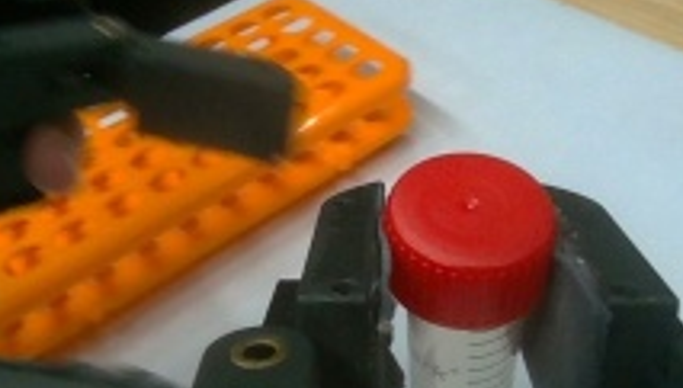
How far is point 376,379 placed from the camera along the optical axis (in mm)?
75

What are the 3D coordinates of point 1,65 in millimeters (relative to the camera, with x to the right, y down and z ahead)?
(-71, -27, 150)

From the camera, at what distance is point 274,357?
68 millimetres

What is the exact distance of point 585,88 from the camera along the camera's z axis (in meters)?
0.382

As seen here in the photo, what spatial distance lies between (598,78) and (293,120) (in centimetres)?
27.1

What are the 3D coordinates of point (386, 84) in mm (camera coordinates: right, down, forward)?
(23, -54, 344)

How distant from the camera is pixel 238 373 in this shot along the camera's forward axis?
66 mm

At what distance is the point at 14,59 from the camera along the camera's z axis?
151mm

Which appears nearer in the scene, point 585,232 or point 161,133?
point 585,232

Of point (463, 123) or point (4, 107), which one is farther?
point (463, 123)

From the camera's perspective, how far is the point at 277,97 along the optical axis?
6.53 inches

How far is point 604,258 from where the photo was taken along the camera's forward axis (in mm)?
78

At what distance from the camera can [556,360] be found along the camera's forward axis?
0.270 feet

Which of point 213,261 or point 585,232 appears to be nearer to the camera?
point 585,232

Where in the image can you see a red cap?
(469, 238)

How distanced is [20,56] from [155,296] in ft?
0.656

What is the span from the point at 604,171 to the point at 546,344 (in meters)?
0.272
